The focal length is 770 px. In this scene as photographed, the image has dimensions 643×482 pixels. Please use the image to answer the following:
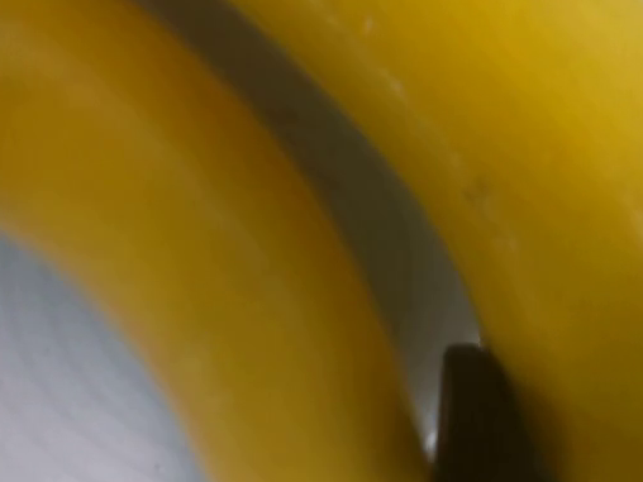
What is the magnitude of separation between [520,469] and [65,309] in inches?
3.53

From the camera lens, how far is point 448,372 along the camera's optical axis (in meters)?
0.110

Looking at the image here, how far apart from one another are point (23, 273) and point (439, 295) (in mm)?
73

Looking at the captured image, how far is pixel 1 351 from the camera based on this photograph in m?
0.139

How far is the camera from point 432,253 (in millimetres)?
132

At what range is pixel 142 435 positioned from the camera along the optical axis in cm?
14.5

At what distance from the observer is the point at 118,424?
0.473ft

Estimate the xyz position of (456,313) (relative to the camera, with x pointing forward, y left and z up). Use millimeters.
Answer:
(134, -24, -13)

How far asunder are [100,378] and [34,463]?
0.021m

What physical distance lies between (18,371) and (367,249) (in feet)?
0.221

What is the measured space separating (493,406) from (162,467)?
77mm

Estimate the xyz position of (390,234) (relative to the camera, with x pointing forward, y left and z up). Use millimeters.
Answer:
(132, -12, 1)

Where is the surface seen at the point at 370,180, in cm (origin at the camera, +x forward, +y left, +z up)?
(12.9, -0.8, 1.0)

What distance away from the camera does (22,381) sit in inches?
5.53

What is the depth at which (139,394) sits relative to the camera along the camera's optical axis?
0.471 ft

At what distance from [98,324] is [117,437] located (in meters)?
0.022

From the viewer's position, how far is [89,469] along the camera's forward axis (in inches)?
5.72

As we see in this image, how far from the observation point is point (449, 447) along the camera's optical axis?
0.085 meters

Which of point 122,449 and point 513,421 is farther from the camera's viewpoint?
point 122,449
